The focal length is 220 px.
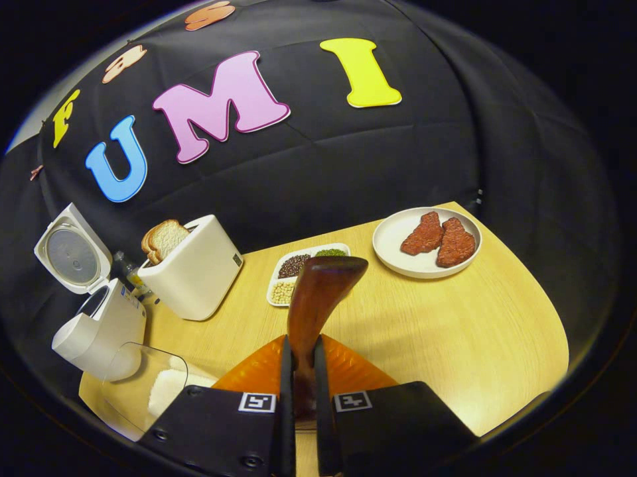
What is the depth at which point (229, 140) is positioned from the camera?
476 mm

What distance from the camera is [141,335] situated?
30.0 cm

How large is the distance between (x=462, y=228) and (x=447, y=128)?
39.2cm

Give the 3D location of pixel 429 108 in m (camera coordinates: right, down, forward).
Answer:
(0.318, -0.407, 0.422)

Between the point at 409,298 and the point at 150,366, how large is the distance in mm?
505

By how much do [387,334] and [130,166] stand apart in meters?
0.849

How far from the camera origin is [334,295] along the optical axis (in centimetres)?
9.9

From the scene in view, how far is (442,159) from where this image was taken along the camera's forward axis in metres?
0.502

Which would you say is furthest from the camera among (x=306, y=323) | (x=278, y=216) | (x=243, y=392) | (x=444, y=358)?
(x=278, y=216)

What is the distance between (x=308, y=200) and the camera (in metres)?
0.572

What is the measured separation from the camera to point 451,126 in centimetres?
44.4

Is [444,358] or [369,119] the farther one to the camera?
[369,119]

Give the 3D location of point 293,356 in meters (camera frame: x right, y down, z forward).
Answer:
(-0.014, 0.081, 0.109)

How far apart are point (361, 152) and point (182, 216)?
1.913 ft

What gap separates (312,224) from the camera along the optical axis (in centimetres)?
60.9

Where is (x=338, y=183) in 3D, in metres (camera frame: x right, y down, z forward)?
(0.056, -0.165, 0.549)

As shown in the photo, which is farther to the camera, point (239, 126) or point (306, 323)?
point (239, 126)

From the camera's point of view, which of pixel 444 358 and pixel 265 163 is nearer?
pixel 444 358

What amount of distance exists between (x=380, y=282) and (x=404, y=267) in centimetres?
4.5

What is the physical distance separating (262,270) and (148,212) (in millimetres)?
505

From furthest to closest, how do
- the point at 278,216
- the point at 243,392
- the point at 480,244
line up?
1. the point at 278,216
2. the point at 480,244
3. the point at 243,392

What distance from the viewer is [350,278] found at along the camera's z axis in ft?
0.315

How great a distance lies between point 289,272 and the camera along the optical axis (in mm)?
393
